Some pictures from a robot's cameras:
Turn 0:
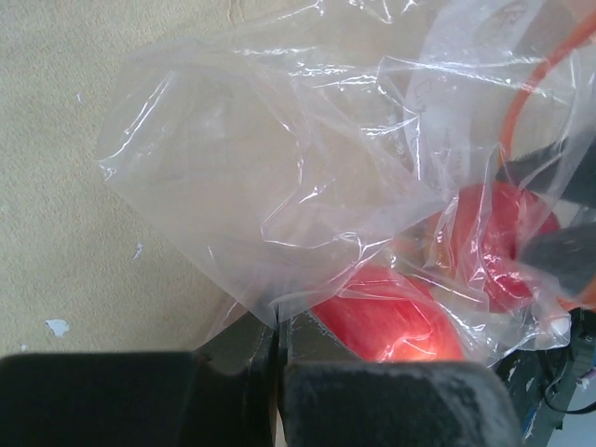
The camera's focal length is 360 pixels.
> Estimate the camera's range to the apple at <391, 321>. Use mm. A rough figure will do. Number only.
148
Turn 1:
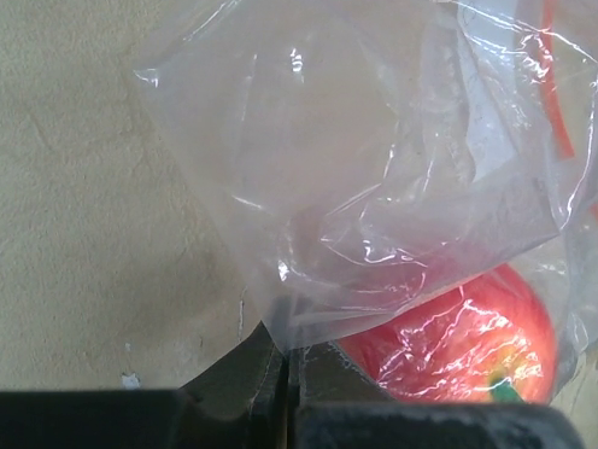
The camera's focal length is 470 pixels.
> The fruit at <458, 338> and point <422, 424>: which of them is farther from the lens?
fruit at <458, 338>
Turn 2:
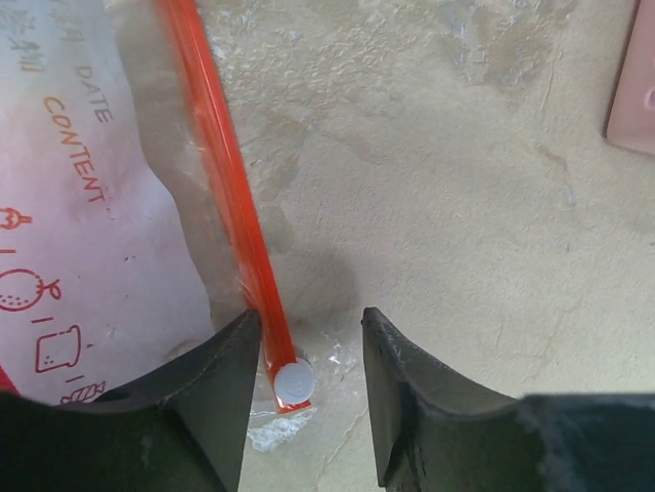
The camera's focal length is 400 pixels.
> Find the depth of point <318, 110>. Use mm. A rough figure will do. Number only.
142
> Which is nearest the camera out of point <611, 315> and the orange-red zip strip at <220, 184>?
orange-red zip strip at <220, 184>
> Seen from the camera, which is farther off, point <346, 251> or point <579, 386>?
point <579, 386>
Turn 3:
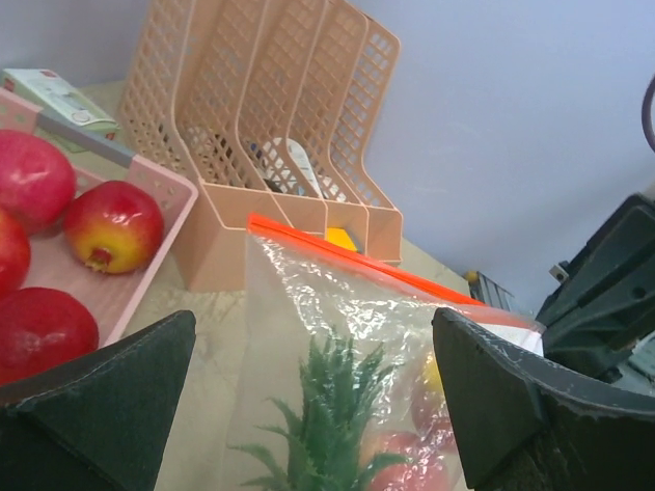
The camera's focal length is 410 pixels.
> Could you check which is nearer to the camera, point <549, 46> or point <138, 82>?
point <138, 82>
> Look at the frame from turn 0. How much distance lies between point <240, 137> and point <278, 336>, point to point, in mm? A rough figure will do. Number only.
105
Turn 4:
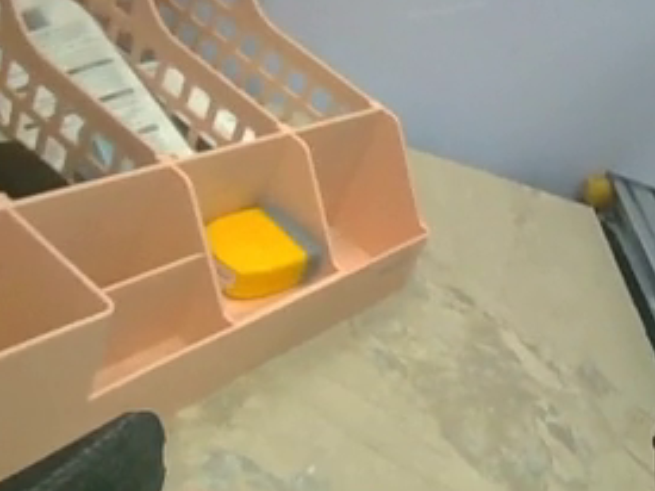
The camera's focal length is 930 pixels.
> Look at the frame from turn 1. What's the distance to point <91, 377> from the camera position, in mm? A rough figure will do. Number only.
148
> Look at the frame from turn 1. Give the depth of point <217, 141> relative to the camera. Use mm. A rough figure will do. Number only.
172
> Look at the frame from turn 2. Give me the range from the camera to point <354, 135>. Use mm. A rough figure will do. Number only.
146
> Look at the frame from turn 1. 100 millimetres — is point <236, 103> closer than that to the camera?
No
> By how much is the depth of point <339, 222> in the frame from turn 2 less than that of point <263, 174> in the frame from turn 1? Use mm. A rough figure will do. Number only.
30
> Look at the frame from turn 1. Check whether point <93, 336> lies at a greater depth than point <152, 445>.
Yes
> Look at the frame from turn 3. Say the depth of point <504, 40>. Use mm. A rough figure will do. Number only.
640
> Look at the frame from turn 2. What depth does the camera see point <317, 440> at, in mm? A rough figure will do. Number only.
168
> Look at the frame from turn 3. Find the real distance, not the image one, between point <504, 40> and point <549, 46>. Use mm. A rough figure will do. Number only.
70
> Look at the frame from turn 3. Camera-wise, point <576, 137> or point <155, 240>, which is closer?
point <155, 240>
